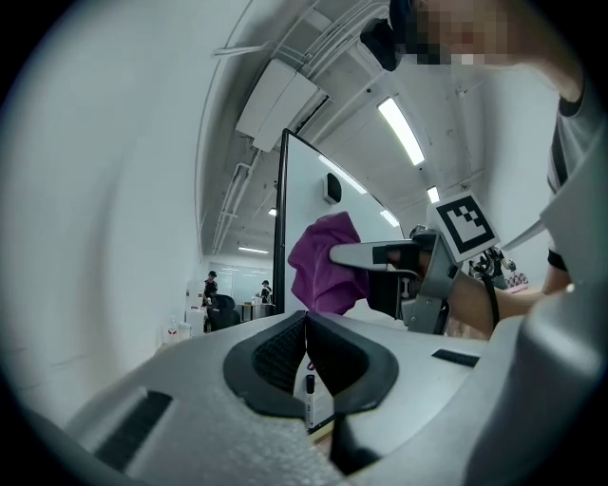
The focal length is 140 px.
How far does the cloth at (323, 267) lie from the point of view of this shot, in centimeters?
The depth is 18.3 centimeters.

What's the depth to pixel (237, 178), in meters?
The depth is 1.943 meters.

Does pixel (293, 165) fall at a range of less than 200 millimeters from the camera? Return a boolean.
false

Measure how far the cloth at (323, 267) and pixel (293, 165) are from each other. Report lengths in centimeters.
That's roughly 35.0 centimeters.

